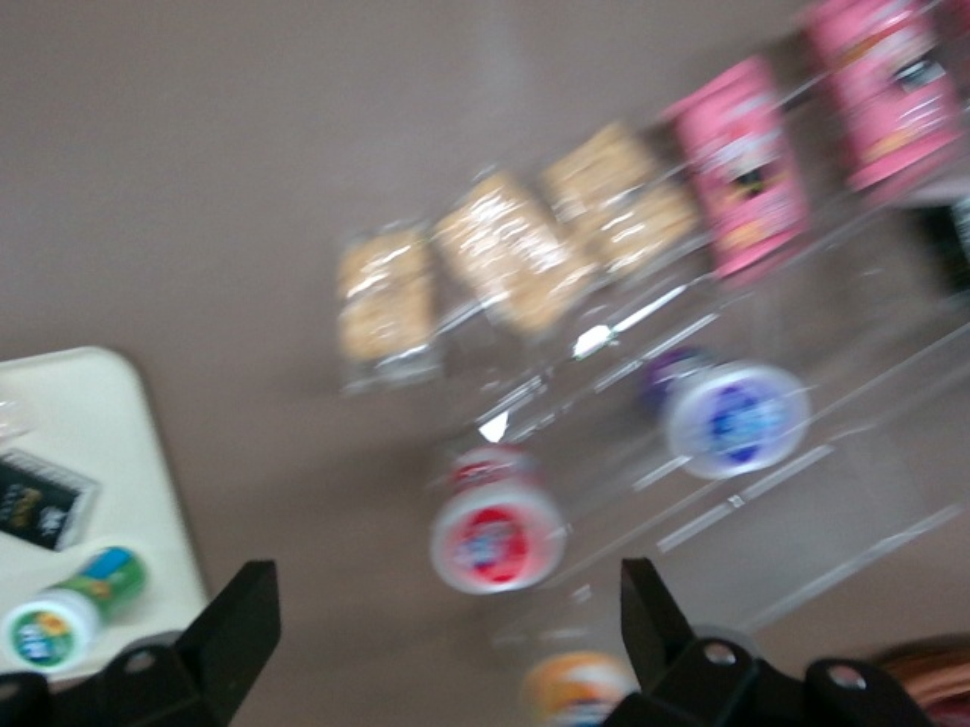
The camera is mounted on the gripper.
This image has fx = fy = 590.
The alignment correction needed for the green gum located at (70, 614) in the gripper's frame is 11.0 inches to the left and 5.8 inches down.
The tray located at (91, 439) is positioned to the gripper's left.
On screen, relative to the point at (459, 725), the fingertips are higher.
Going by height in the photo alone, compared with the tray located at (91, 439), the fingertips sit lower.
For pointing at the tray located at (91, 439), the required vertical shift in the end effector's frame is down.
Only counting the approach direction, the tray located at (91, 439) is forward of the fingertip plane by 11.7 inches.
